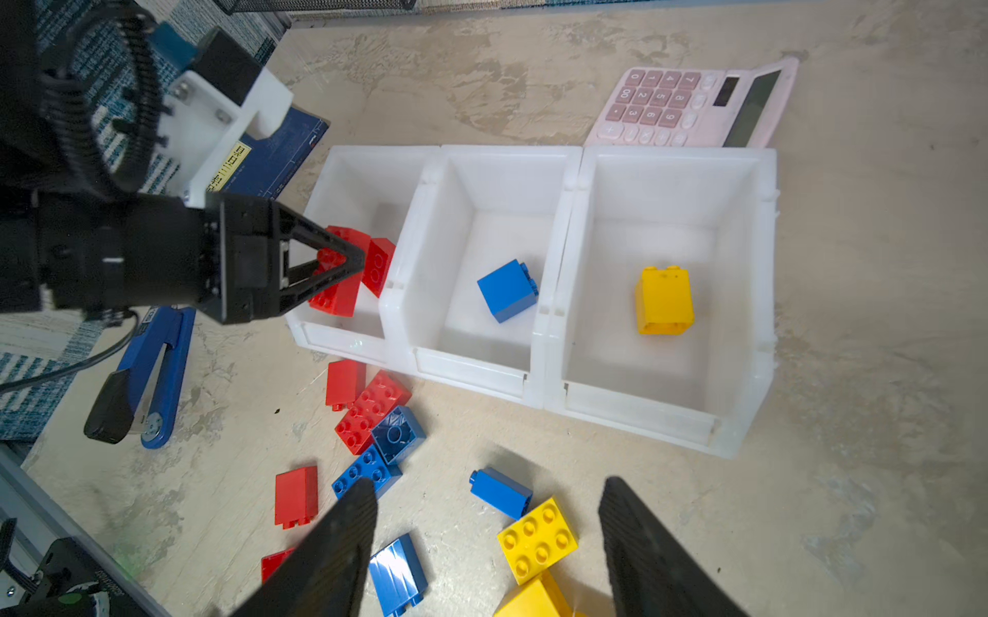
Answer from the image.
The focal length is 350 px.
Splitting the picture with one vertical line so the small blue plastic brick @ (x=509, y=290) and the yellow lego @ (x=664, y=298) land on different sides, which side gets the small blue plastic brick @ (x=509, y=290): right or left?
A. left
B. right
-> A
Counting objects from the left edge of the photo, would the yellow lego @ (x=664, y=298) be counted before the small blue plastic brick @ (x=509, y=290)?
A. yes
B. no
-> B
